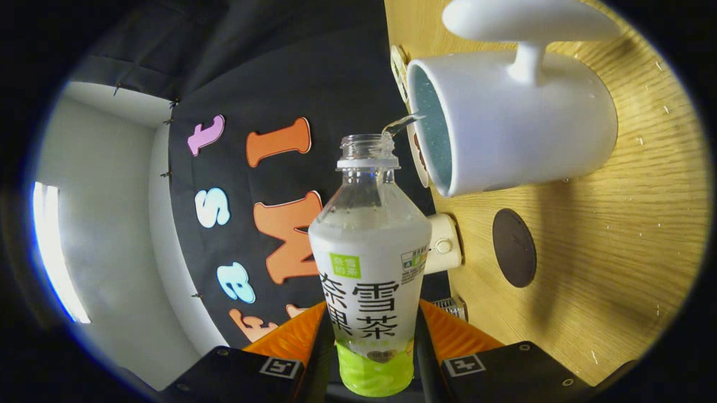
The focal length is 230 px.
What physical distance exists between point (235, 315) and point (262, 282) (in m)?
0.365

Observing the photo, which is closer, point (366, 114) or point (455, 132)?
point (455, 132)

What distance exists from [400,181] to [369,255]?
2.060 ft

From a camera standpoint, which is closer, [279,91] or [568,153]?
[568,153]

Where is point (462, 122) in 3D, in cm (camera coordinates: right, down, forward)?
(3.7, -3.3, 7.3)

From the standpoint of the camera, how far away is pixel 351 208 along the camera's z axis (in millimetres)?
97

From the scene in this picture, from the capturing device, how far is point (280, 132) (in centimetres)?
79.3

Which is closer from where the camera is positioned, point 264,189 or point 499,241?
point 499,241

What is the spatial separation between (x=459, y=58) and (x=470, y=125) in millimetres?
41

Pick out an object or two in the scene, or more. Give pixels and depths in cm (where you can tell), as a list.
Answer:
- bottle [370, 273]: 9.0 cm
- coaster [514, 248]: 19.5 cm
- light wood-grain tabletop [624, 258]
- cup [517, 123]: 6.9 cm

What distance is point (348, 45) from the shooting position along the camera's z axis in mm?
731

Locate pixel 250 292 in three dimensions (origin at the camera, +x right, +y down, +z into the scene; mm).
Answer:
(-466, 442, 849)

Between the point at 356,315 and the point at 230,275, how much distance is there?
1014 millimetres

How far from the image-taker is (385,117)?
0.705 m

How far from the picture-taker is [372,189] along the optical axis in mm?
100

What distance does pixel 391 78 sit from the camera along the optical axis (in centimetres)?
70.1

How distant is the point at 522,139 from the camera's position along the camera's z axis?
0.235 ft

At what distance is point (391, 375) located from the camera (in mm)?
107
